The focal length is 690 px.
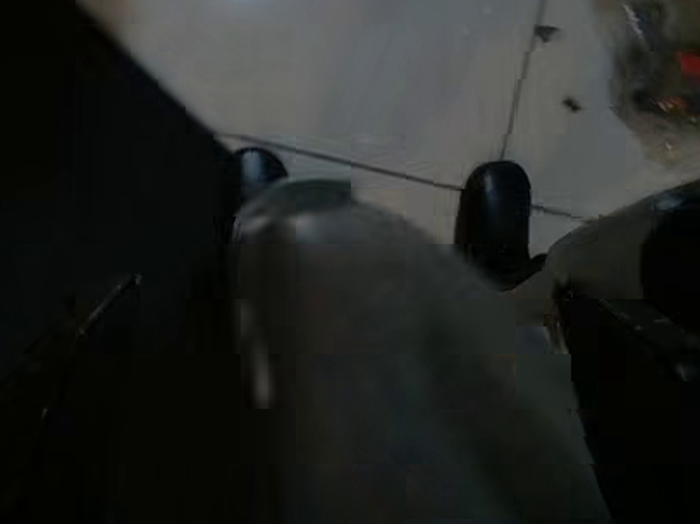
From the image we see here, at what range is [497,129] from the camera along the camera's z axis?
0.65m

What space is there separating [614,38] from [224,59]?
360 millimetres

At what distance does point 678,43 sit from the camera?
2.073 feet

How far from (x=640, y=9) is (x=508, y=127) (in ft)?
0.51

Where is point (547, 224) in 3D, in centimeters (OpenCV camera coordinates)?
(19.2, -3.8, 68.1)

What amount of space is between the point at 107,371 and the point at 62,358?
1.4cm

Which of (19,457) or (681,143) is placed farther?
(681,143)

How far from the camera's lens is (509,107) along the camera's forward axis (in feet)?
2.12

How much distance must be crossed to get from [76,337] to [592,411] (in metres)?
0.07

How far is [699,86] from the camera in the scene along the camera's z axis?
0.65m

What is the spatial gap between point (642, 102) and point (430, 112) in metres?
0.20

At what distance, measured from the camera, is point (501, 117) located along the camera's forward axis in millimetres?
647

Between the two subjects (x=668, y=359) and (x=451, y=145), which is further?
(x=451, y=145)

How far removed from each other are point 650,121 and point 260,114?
0.37 m

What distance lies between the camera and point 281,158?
0.61 m

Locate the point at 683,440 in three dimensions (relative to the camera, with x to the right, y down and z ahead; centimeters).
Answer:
(3.8, 2.0, 8.2)

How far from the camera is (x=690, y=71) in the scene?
64.5 cm

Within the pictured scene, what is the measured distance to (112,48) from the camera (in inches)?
21.41

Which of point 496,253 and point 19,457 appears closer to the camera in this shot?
point 19,457

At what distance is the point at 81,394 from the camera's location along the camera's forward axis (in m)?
0.08

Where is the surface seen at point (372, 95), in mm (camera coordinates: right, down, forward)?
(20, -152, 616)
